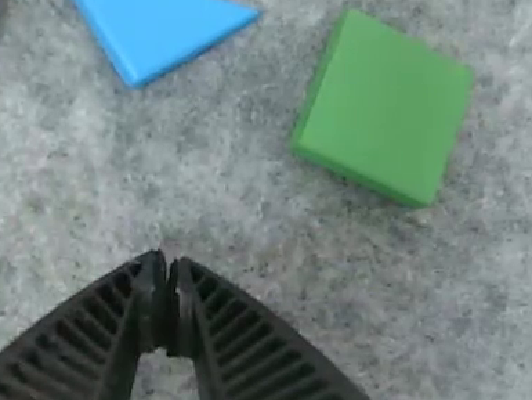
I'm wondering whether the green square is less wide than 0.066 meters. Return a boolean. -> true
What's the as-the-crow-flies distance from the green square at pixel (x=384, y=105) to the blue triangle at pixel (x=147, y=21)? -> 0.057 meters
